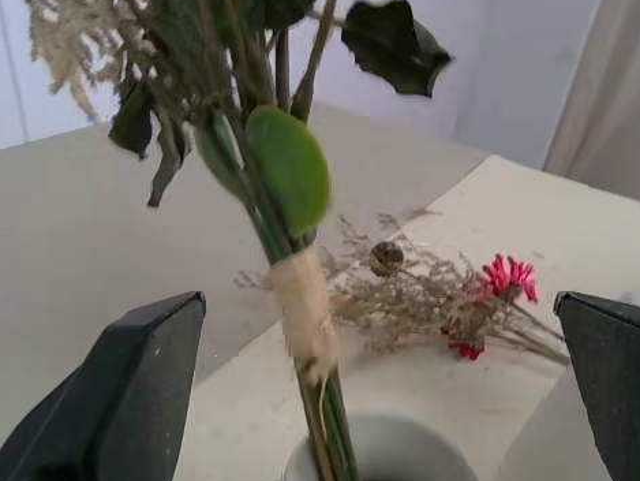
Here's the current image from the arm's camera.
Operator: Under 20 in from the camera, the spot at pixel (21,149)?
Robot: Nope
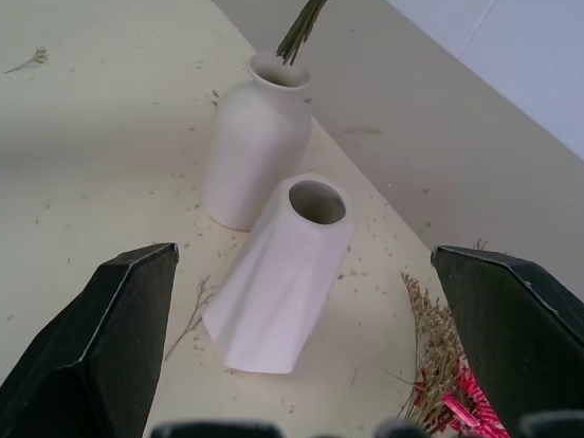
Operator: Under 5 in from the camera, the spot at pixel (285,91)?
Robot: Nope
